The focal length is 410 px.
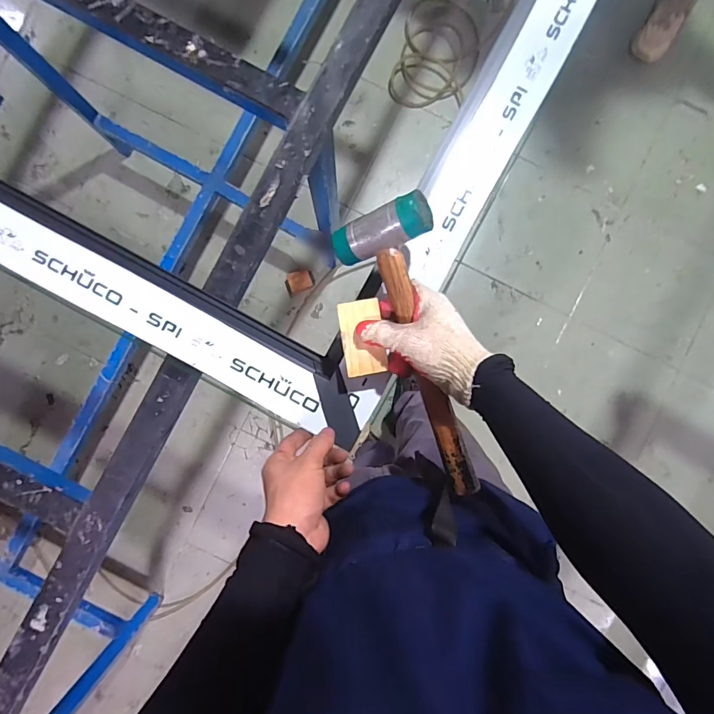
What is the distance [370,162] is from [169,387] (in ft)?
3.623

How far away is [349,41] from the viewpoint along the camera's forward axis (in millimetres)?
542

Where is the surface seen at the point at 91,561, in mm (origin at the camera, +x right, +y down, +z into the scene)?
(-345, 265, 537)

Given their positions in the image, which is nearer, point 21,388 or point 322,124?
point 322,124

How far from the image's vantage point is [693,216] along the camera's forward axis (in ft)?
4.525

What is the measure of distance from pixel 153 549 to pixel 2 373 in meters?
0.754

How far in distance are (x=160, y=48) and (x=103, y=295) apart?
34.1 centimetres

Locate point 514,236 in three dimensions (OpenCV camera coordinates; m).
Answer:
(0.519, -0.397, 1.357)

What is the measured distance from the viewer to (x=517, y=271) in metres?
1.361

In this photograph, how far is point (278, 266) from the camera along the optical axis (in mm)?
1389

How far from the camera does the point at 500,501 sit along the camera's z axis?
49.7 cm

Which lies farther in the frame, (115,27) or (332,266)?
(332,266)

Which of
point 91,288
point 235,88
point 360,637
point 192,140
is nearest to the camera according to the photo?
point 360,637

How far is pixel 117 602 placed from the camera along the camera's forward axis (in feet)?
4.282

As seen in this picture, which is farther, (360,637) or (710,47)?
(710,47)

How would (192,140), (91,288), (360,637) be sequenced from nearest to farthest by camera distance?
(360,637), (91,288), (192,140)

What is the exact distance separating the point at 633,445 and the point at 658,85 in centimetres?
122.3

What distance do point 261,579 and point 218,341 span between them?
0.862 ft

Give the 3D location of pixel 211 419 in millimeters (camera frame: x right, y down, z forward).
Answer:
(-474, 203, 1352)

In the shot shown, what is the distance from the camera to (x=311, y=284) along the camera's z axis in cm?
134.5

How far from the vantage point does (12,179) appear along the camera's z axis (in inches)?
54.15

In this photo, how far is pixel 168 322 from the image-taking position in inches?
19.22

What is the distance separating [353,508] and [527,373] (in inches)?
42.07
